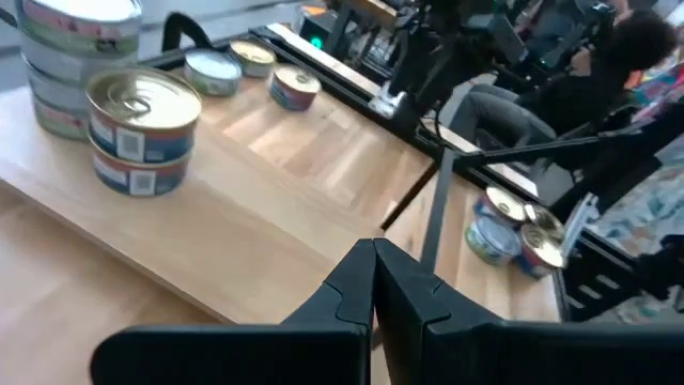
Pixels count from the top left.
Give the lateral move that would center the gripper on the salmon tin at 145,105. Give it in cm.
17.5 cm left
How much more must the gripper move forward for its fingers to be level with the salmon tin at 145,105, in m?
0.195 m
